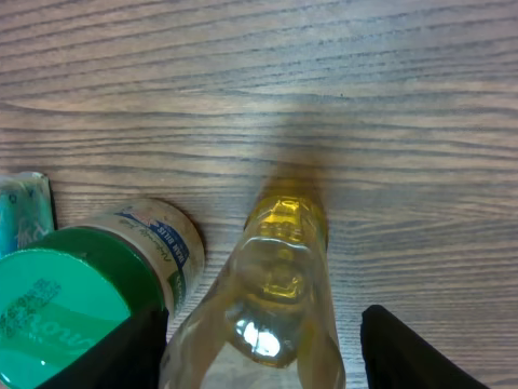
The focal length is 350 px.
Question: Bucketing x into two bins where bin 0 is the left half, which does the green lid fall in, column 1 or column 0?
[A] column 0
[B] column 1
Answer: A

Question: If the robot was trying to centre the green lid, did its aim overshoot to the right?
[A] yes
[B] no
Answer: A

